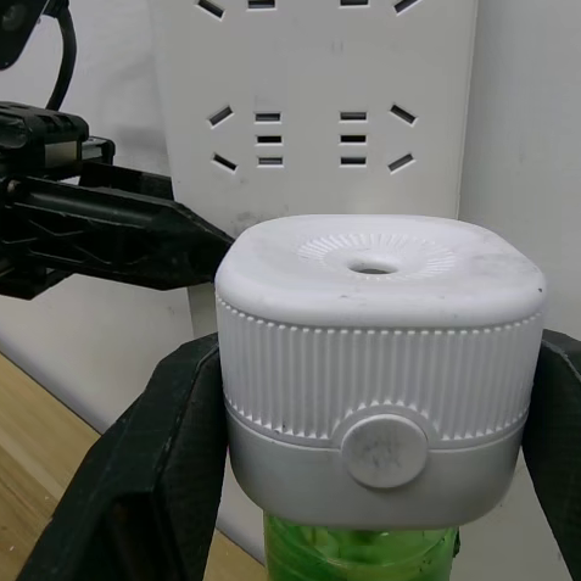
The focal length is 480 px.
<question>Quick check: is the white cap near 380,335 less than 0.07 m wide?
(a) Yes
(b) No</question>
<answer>(a) Yes</answer>
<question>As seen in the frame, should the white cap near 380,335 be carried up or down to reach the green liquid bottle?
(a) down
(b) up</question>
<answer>(a) down</answer>
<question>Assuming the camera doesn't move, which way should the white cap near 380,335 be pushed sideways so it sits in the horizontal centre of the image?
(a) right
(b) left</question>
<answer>(b) left</answer>
